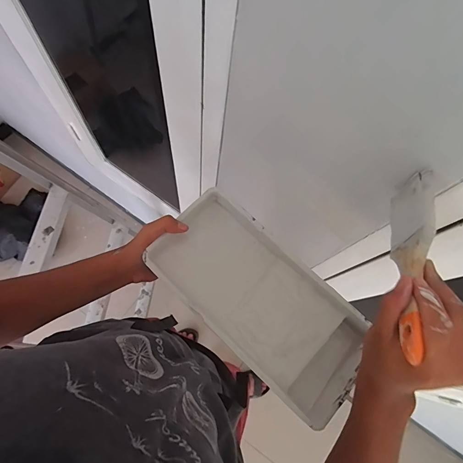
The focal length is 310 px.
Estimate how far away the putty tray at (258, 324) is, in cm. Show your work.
Opposite edges: (178, 219), (352, 387)
True span parallel to the image plane: about 34.7 cm
Apparent span = sqrt((352 - 178)^2 + (387 - 219)^2) = 242 px
Distance from the camera = focal length * true span / apparent span = 310 * 34.7 / 242 = 44.5 cm
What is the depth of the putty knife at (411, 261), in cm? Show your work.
Opposite edges: (414, 173), (414, 366)
True span parallel to the image plane: about 18.9 cm
Apparent span = 366 - 173 = 193 px
Distance from the camera = focal length * true span / apparent span = 310 * 18.9 / 193 = 30.4 cm
